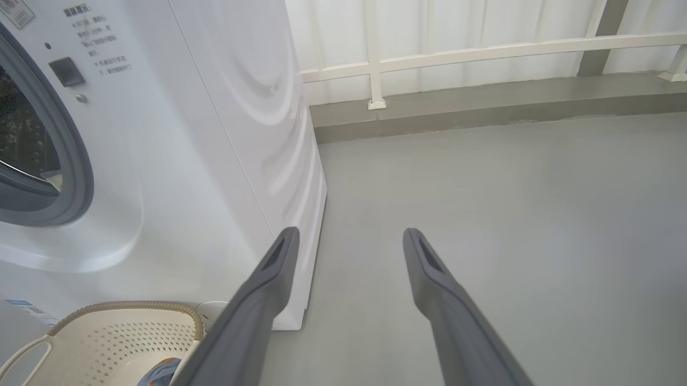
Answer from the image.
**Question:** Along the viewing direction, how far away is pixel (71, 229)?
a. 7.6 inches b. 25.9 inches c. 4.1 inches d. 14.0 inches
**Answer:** d

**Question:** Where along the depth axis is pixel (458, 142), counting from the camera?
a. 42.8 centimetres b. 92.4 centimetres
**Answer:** b

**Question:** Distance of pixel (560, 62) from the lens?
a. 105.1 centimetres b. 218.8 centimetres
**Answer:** a

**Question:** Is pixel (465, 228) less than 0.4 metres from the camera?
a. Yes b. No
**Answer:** b

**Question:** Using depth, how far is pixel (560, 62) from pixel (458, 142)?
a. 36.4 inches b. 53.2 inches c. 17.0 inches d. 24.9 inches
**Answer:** d

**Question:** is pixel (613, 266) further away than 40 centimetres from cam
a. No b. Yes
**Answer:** b

